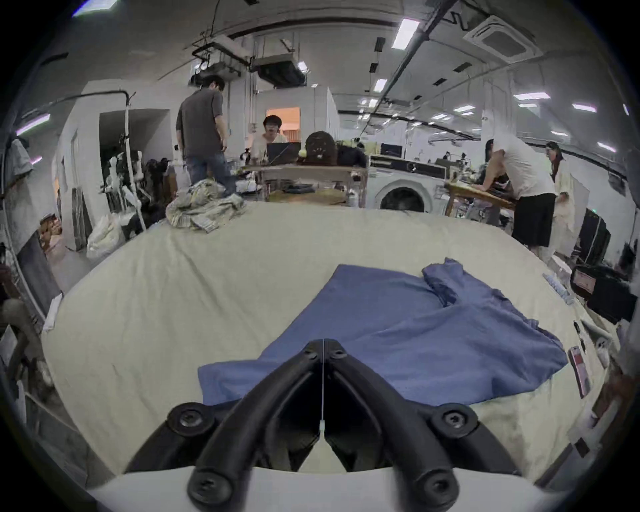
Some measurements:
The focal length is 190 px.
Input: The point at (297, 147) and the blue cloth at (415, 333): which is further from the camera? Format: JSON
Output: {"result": "point at (297, 147)"}
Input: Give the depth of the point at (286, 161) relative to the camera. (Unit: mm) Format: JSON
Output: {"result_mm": 1332}
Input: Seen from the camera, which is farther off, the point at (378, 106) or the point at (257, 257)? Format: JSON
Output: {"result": "point at (378, 106)"}
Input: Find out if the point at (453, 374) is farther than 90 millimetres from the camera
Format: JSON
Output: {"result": true}
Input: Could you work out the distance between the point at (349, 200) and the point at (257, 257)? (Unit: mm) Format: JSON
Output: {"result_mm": 1285}
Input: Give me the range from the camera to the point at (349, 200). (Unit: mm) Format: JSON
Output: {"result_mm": 1588}
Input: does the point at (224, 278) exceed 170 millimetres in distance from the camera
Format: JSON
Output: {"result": true}
